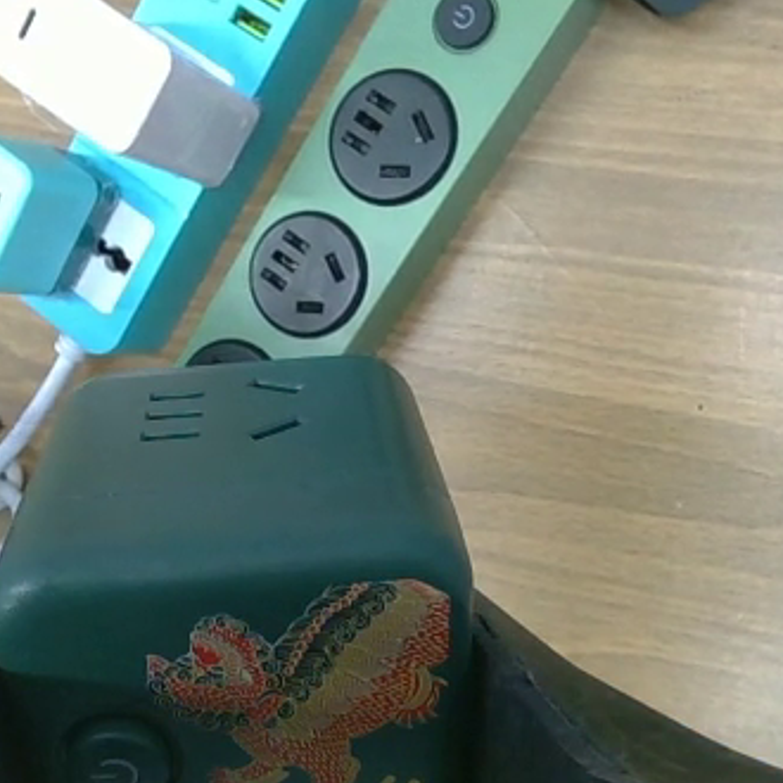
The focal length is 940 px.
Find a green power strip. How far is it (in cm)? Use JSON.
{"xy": [404, 131], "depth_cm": 25.7}
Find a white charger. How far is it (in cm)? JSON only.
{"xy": [105, 69], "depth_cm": 22.7}
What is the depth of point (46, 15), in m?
0.231
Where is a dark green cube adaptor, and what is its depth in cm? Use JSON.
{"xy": [236, 601], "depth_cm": 10.4}
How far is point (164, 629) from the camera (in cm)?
10.6
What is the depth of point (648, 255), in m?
0.266
